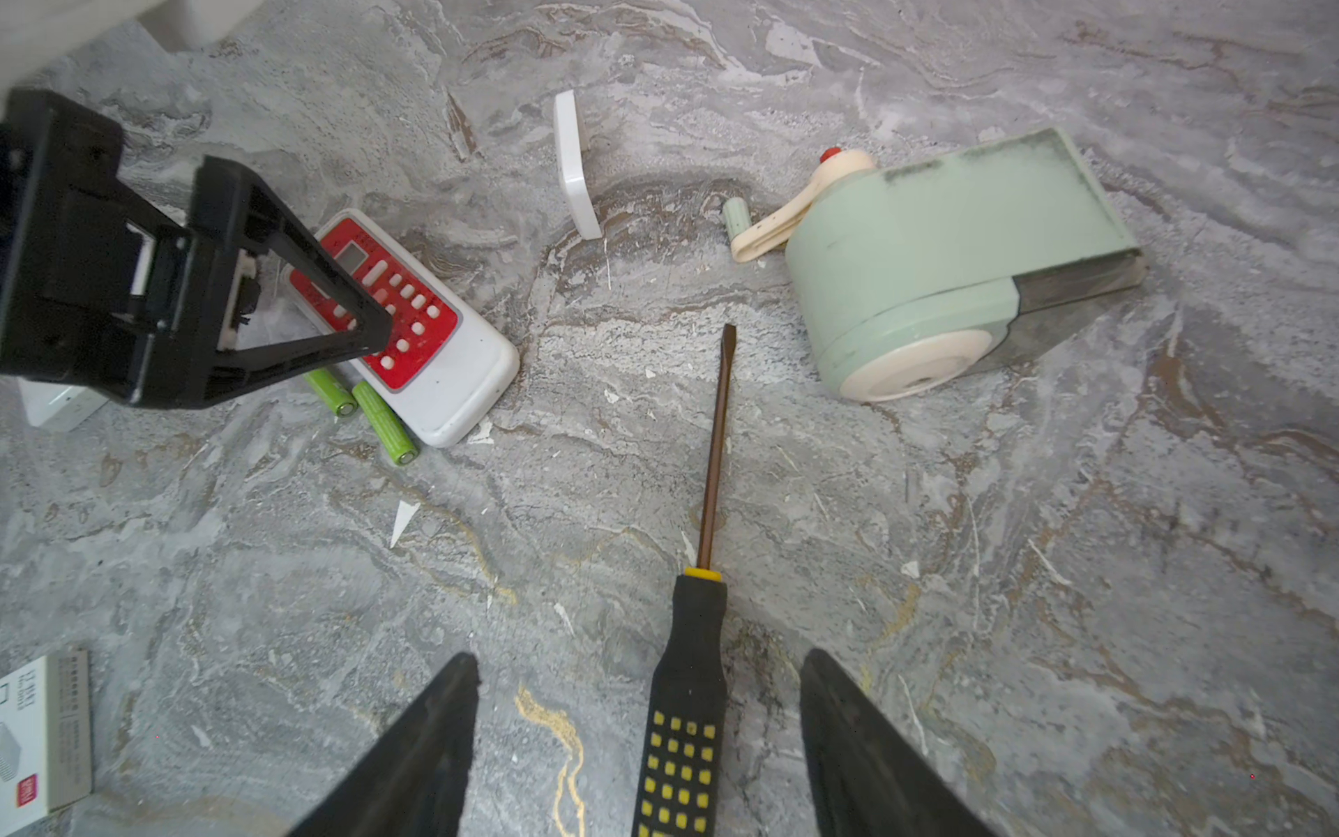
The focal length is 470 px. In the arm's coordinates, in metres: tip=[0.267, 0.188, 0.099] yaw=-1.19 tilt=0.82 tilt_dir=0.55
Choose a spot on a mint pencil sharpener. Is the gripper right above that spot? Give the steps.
Mint pencil sharpener: pixel (957, 267)
Going straight down, the gripper lands at: (668, 640)
Gap right in the image ≈ 0.094 m
Gap up in the image ≈ 0.100 m
Image right, in the arm's axes = (cos(yaw), sin(yaw)) = (cos(-1.19), sin(-1.19)) = (0.372, -0.928)
Image up, in the arm's axes = (-sin(yaw), cos(yaw)) = (0.928, 0.372)
Move = gap right × image right + gap up × image up = 0.094 × (0.372, -0.928) + 0.100 × (0.928, 0.372) = (0.128, -0.050) m
New position = tip + move = (0.267, 0.188) + (0.128, -0.050) = (0.395, 0.138) m
Length of the move = √(0.128² + (-0.050)²) = 0.137 m
Lined up (within 0.02 m)? 0.137 ≥ 0.02, so no
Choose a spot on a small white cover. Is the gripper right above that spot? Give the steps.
Small white cover: pixel (577, 167)
Going straight down, the gripper lands at: (668, 640)
Gap right in the image ≈ -0.032 m
Gap up in the image ≈ 0.175 m
Image right, in the arm's axes = (cos(yaw), sin(yaw)) = (cos(-1.19), sin(-1.19)) = (0.372, -0.928)
Image up, in the arm's axes = (-sin(yaw), cos(yaw)) = (0.928, 0.372)
Move = gap right × image right + gap up × image up = -0.032 × (0.372, -0.928) + 0.175 × (0.928, 0.372) = (0.150, 0.095) m
New position = tip + move = (0.267, 0.188) + (0.150, 0.095) = (0.417, 0.283) m
Length of the move = √(0.150² + 0.095²) = 0.178 m
Lined up (within 0.02 m)? 0.178 ≥ 0.02, so no
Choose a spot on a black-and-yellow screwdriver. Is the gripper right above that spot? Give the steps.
Black-and-yellow screwdriver: pixel (714, 449)
Going straight down, the gripper lands at: (668, 640)
Gap right in the image ≈ 0.019 m
Gap up in the image ≈ 0.064 m
Image right, in the arm's axes = (cos(yaw), sin(yaw)) = (cos(-1.19), sin(-1.19)) = (0.372, -0.928)
Image up, in the arm's axes = (-sin(yaw), cos(yaw)) = (0.928, 0.372)
Move = gap right × image right + gap up × image up = 0.019 × (0.372, -0.928) + 0.064 × (0.928, 0.372) = (0.066, 0.006) m
New position = tip + move = (0.267, 0.188) + (0.066, 0.006) = (0.333, 0.194) m
Length of the move = √(0.066² + 0.006²) = 0.066 m
Lined up (within 0.02 m)? 0.066 ≥ 0.02, so no
